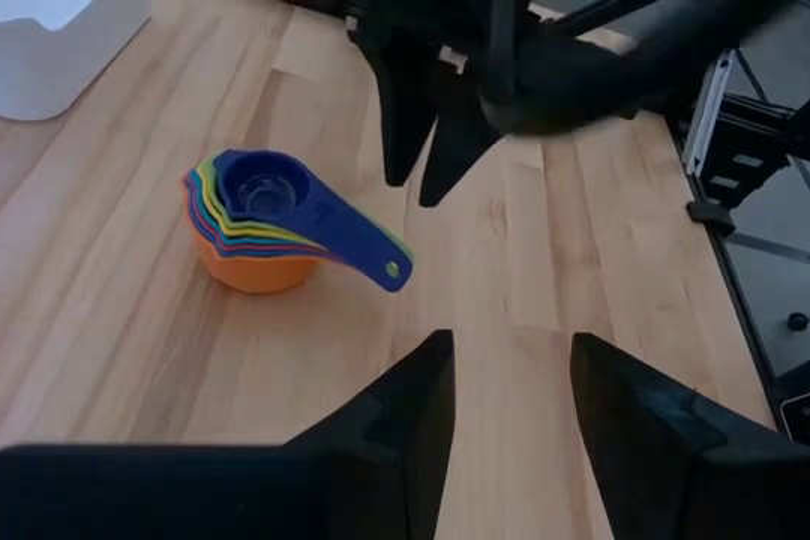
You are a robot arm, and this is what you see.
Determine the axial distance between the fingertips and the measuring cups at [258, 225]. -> 178 mm.
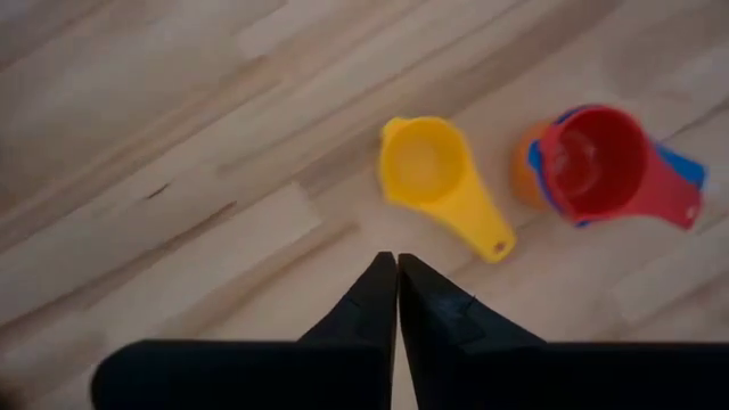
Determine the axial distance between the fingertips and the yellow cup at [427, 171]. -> 187 mm.
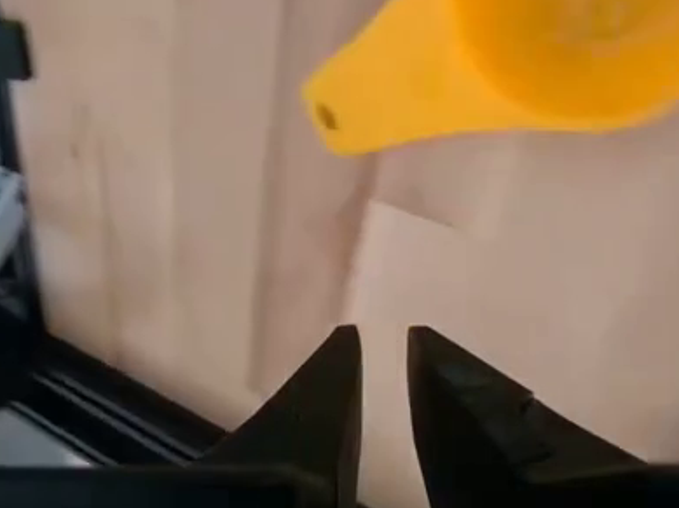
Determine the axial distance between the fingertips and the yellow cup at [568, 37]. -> 59 mm.
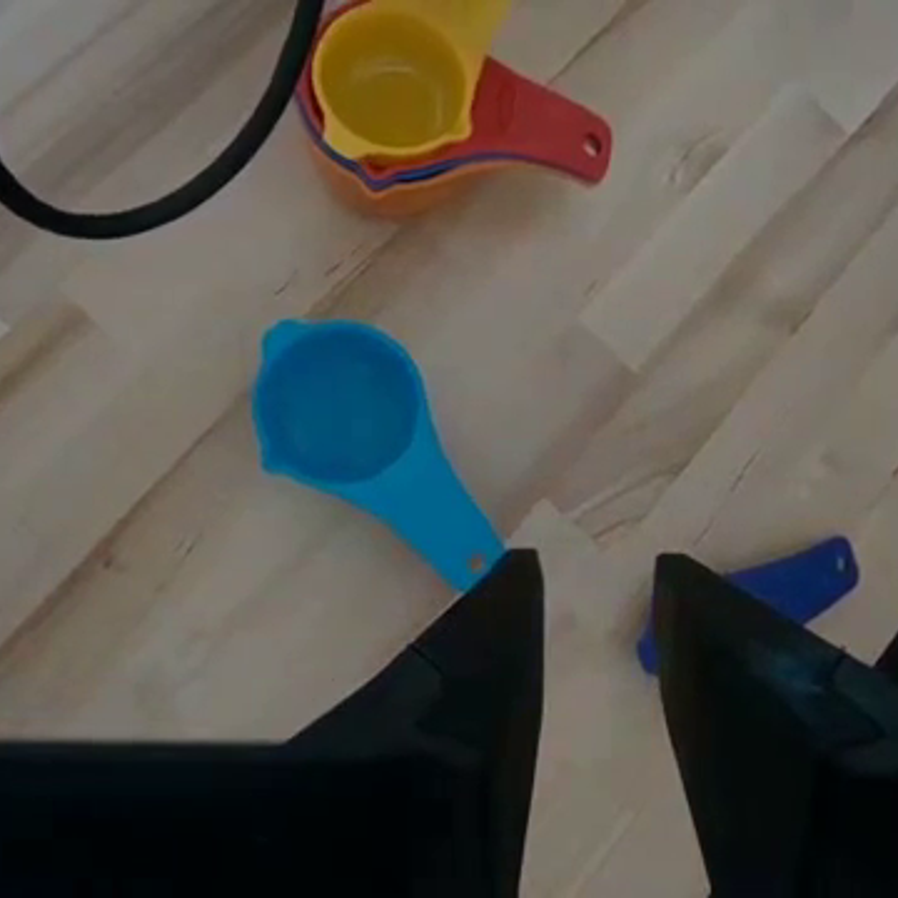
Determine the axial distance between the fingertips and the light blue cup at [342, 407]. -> 252 mm.
